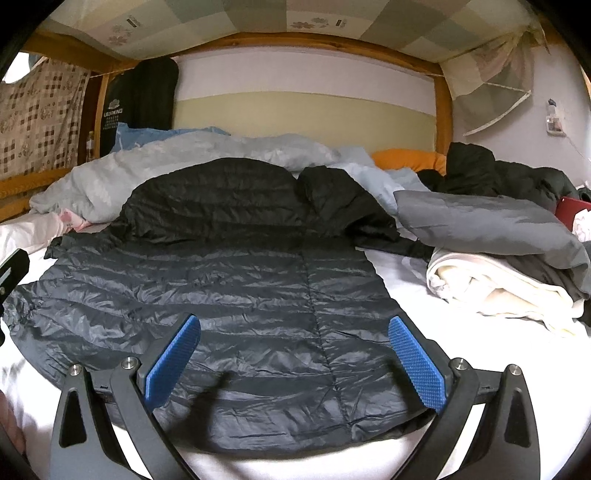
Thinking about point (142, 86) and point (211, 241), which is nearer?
point (211, 241)

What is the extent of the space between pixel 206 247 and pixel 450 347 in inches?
15.36

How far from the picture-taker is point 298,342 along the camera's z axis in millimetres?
168

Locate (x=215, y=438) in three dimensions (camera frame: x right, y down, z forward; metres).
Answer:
(-0.040, 0.096, 0.081)

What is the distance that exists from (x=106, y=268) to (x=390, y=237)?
534 millimetres

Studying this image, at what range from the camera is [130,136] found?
83.2 cm

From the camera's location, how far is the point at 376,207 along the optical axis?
481 millimetres

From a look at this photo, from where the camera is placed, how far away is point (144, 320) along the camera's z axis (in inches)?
6.97

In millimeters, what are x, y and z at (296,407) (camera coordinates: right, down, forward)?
(1, 87, 104)

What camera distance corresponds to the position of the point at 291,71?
0.882m

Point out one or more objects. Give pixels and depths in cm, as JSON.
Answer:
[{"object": "white bed sheet", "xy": [406, 288], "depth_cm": 28.7}, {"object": "pale grey floral duvet", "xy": [177, 163], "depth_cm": 61.5}]

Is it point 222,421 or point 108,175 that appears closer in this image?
point 222,421

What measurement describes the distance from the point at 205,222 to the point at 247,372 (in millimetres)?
398

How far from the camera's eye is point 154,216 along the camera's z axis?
0.423m

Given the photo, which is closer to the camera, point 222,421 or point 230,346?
point 222,421

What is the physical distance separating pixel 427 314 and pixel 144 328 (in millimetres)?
299

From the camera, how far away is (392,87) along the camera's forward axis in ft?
3.017

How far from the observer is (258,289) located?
0.247m
